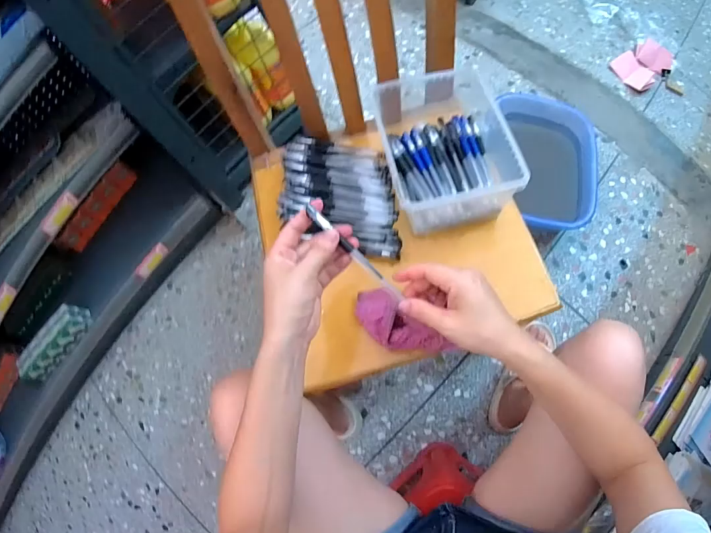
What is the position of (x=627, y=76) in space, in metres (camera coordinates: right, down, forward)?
(0.865, -0.624, 0.987)

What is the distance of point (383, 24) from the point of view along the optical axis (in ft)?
1.452

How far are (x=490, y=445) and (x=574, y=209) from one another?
0.584 metres

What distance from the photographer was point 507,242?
1.781 feet

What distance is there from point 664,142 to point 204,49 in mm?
1232

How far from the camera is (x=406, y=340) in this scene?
464 millimetres

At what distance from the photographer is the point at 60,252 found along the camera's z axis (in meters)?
0.874

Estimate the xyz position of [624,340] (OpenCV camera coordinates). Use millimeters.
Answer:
(311, 86, 392)

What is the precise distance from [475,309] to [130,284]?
82.9cm

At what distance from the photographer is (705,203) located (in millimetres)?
867

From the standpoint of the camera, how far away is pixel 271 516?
342mm

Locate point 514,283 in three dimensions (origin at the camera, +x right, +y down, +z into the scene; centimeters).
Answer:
(21.8, 2.3, 53.0)

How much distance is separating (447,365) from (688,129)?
42.93 inches

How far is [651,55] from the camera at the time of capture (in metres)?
1.003

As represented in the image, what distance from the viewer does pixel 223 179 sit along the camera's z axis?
92.5cm

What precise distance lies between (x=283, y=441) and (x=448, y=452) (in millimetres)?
522

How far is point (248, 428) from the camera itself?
1.177 feet

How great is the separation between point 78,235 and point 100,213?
0.276 ft
